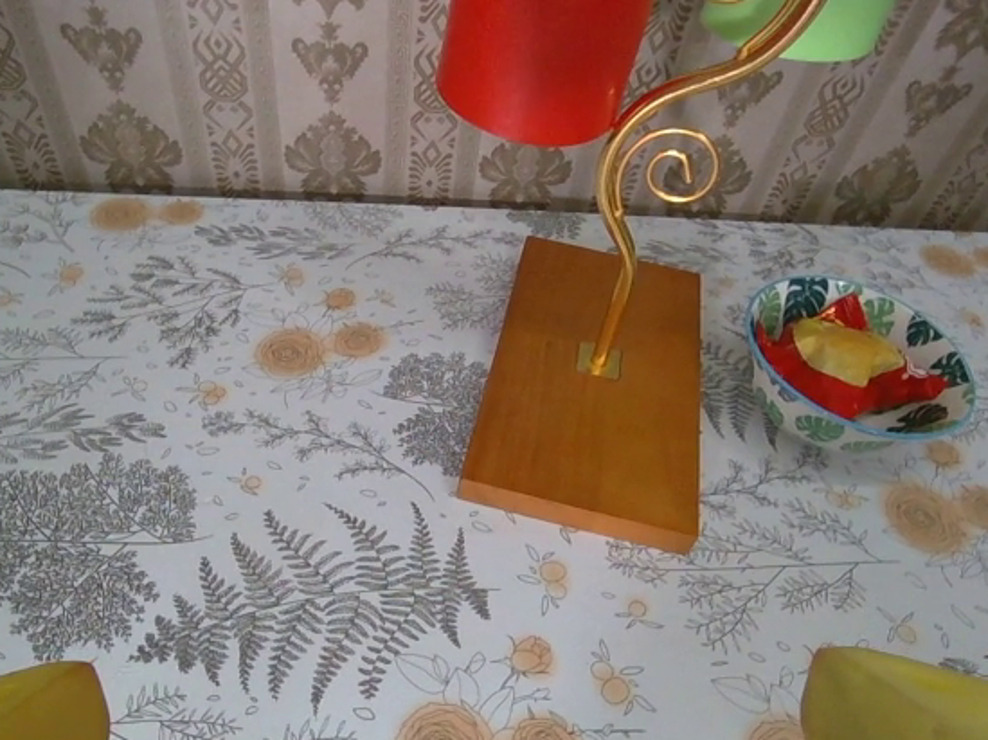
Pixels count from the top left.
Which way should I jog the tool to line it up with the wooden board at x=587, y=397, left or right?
right
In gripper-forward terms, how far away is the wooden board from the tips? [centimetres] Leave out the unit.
29.2
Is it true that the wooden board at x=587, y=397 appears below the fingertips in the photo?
no
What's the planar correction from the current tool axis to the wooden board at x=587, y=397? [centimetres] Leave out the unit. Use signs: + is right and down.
7.9, 8.1
